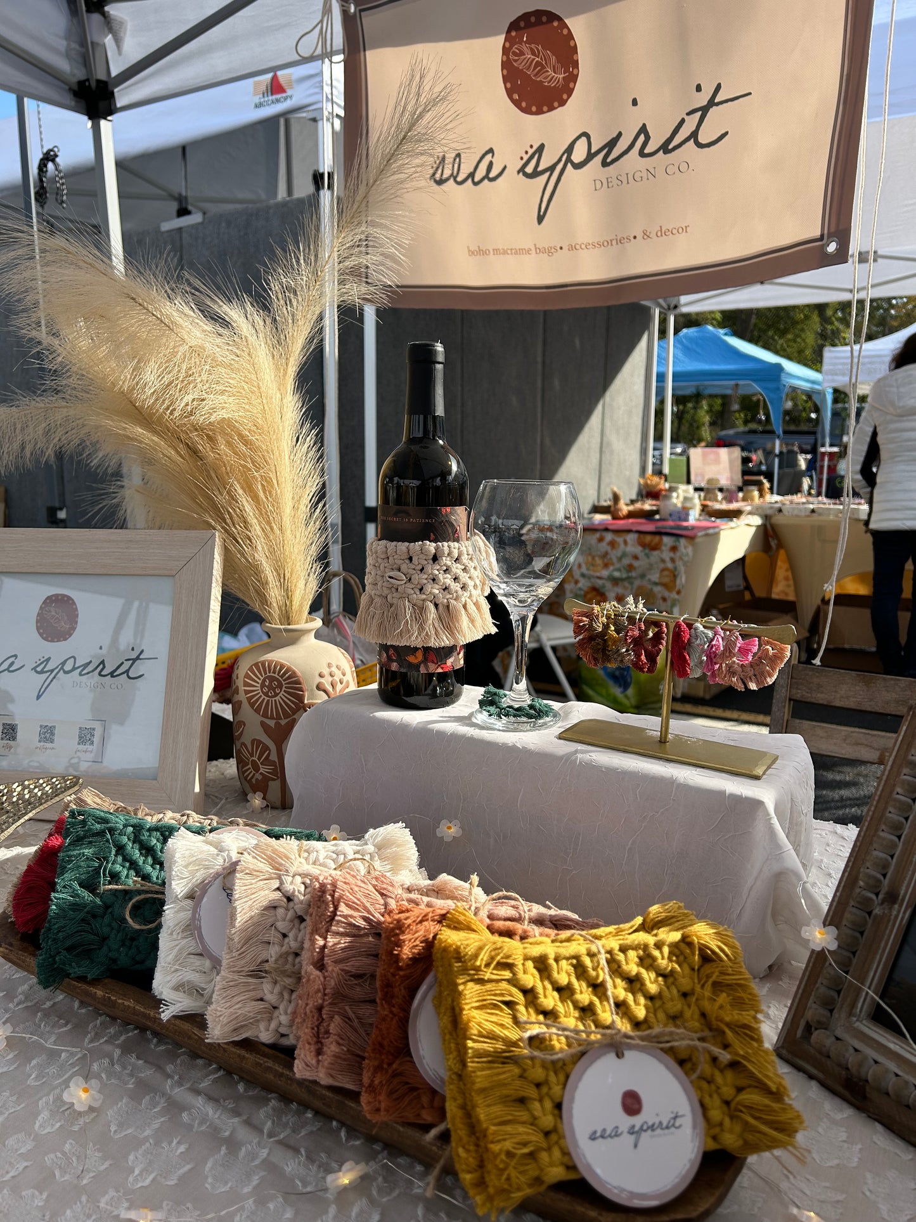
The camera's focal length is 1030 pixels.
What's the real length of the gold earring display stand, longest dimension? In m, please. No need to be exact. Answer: about 0.16 m
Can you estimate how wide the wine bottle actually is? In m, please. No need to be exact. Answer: about 0.07 m
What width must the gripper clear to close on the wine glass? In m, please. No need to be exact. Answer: about 0.07 m
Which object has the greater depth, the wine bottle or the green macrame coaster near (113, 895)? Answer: the wine bottle
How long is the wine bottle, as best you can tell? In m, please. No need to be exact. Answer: about 0.31 m
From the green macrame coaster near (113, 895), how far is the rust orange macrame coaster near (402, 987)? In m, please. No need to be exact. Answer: about 0.22 m
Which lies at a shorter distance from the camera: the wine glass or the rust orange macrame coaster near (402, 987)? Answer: the rust orange macrame coaster
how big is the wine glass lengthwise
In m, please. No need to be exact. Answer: about 0.20 m
